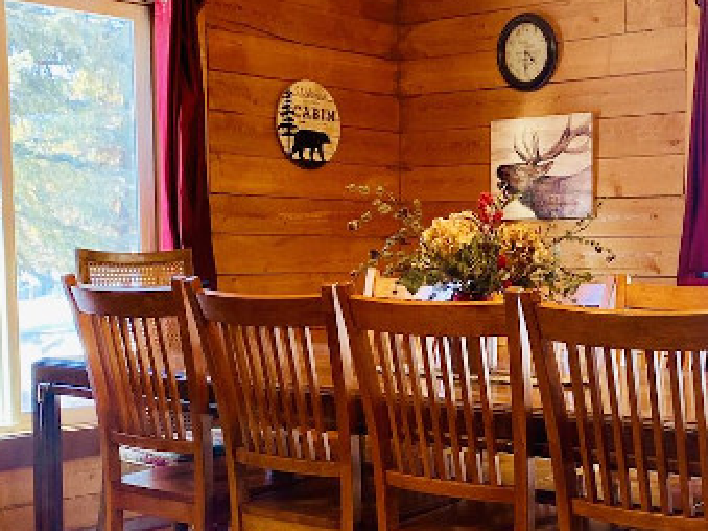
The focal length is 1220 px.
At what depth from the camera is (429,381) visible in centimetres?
249

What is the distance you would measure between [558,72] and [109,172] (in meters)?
1.86

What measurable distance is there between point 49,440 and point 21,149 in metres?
1.35

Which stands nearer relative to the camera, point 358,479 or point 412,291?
point 358,479

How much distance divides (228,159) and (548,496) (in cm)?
271

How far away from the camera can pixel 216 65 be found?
16.8 feet

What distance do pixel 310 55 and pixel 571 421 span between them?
345cm

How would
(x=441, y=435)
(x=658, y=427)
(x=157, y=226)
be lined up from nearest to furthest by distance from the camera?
(x=658, y=427) → (x=441, y=435) → (x=157, y=226)

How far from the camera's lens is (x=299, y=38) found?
17.9 feet

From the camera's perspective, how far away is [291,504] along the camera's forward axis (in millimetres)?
3010

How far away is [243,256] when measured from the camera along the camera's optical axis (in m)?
5.16

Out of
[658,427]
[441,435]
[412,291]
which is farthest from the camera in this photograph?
[412,291]

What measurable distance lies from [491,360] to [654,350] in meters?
1.07

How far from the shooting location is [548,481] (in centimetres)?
293

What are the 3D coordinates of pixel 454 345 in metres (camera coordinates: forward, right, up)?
(2.42, 0.20, -0.16)

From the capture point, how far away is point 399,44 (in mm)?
5839

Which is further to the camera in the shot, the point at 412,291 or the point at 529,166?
the point at 529,166

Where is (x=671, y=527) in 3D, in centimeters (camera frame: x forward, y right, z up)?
(218, 58, -48)

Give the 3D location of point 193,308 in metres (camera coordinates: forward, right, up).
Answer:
(3.03, -0.38, -0.11)

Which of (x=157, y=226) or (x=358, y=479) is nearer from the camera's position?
(x=358, y=479)

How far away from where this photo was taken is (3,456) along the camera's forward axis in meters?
4.41

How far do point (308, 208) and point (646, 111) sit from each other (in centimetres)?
153

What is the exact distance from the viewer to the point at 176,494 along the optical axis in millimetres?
3242
